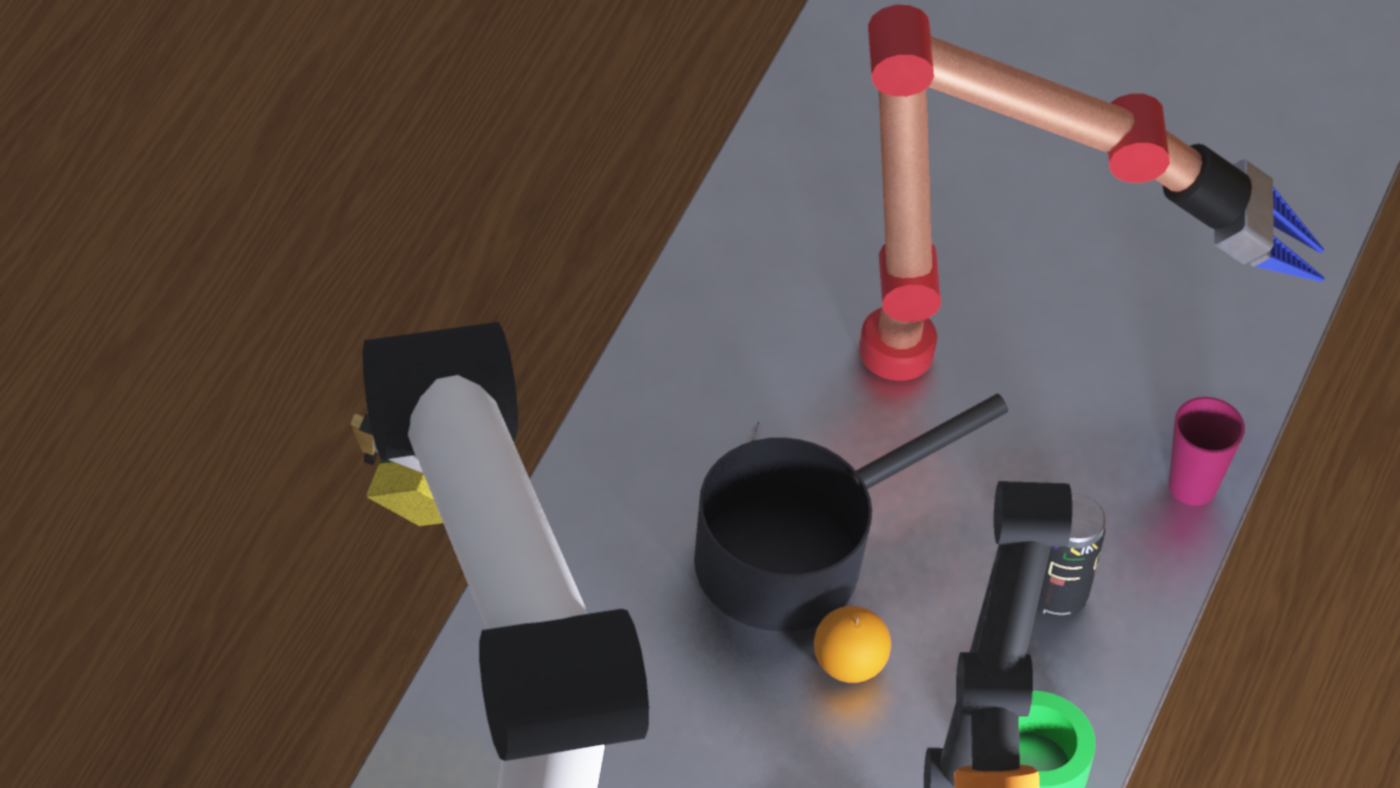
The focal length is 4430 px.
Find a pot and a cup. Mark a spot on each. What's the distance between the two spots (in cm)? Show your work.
Pot: pixel (798, 522), depth ≈ 442.2 cm
Cup: pixel (1203, 448), depth ≈ 448.7 cm
Offset in the image plane ≈ 41.9 cm
Depth offset = 448.7 - 442.2 = 6.5 cm
Distance = √(offset in the image plane² + depth offset²) = √(41.9² + 6.5²) = 42.4 cm
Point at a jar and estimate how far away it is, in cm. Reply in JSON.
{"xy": [1074, 561], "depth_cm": 430.1}
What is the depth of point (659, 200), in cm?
582.1
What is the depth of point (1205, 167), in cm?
435.1
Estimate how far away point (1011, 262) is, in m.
4.662
